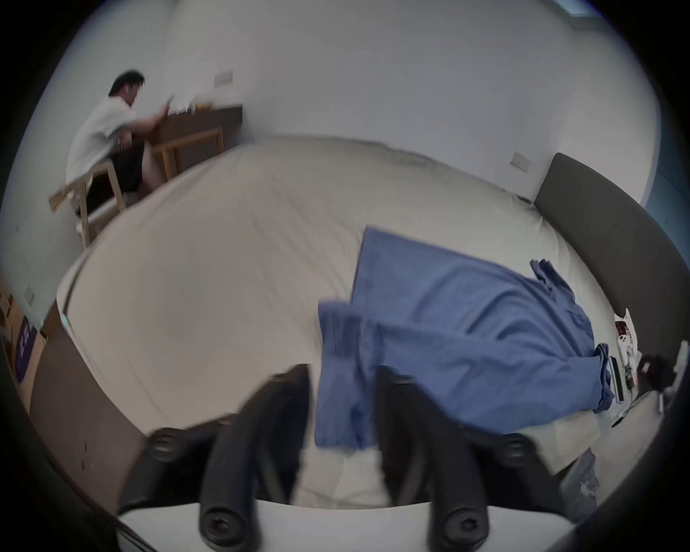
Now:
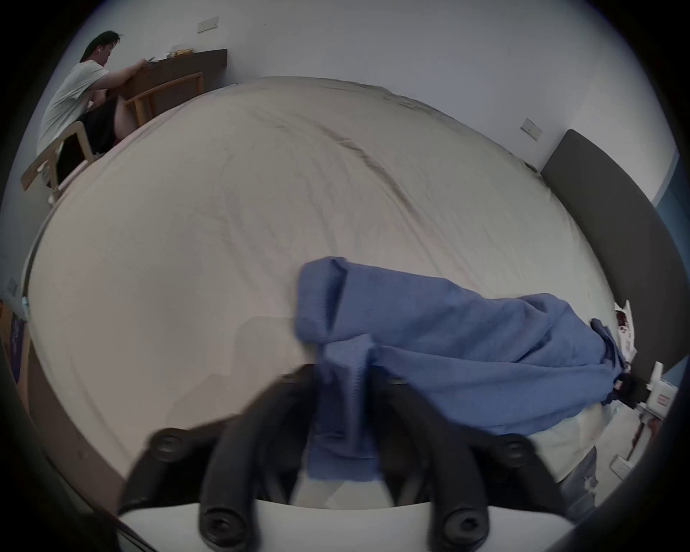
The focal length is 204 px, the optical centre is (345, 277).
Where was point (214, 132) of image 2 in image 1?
[245, 207]
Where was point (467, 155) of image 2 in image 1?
[452, 209]
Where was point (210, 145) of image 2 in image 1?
[245, 221]
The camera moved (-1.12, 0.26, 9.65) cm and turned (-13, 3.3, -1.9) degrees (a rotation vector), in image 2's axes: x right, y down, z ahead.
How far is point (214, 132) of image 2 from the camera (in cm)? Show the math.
In image 1: (245, 207)
Lens distortion: too large to triangulate
Depth by eye ≈ 24.4 cm
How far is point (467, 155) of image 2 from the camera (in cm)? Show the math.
In image 1: (452, 209)
Lens distortion: too large to triangulate
Depth by eye ≈ 41.5 cm
